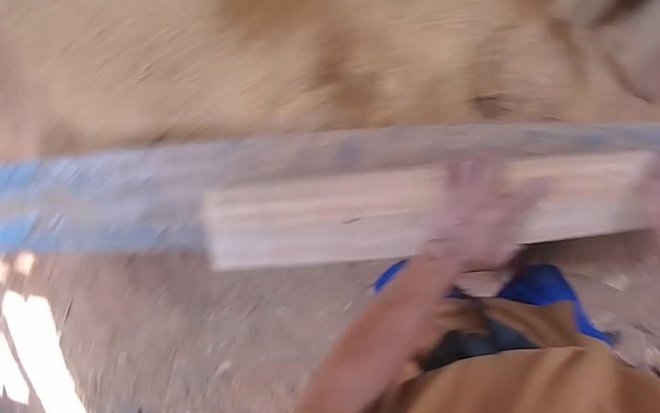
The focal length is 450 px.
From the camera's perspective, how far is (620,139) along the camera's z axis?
0.57m

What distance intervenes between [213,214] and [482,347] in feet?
1.31

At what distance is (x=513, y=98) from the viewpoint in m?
0.93

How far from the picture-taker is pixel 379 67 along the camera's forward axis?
0.82 meters

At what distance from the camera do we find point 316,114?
0.82 m

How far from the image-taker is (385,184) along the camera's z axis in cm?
59.8

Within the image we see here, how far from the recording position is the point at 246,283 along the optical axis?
1429 millimetres

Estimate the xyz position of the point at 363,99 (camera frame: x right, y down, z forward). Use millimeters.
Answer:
(61, -207, 846)

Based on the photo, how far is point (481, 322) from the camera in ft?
1.65

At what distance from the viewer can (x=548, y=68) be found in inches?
36.16

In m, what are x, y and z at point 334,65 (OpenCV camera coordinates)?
(0.002, -0.258, 0.801)

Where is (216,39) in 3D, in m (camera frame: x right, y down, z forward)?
(-0.221, -0.291, 0.755)

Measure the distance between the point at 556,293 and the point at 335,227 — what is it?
0.41 m

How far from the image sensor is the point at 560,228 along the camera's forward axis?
0.52 m
